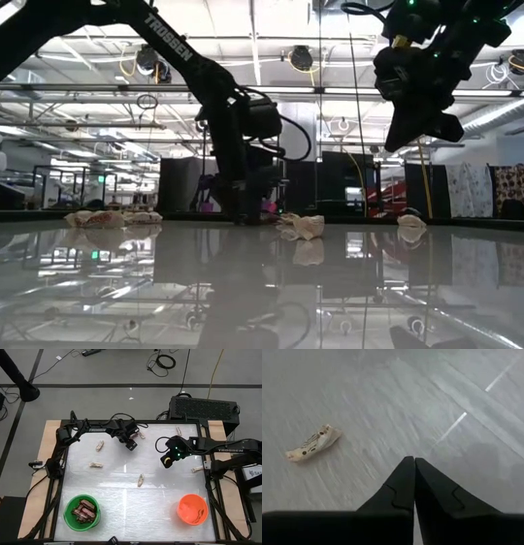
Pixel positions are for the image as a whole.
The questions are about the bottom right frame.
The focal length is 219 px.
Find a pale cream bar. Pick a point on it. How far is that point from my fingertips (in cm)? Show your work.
Where the fingertips would meet: pixel (416, 465), depth ≈ 10.9 cm
Pale cream bar: pixel (311, 443), depth ≈ 25.9 cm
Ahead = object depth - fingertip depth = 25.9 - 10.9 = 15.0 cm
Right of the fingertips ≈ -10.9 cm
Down from the fingertips ≈ 0.0 cm
Total distance = sqrt(ahead^2 + right^2 + down^2) = sqrt(15.0^2 + (-10.9)^2 + 0.0^2) = 18.5 cm
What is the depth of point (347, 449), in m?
0.259
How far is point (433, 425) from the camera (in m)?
0.226
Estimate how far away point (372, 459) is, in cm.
24.6
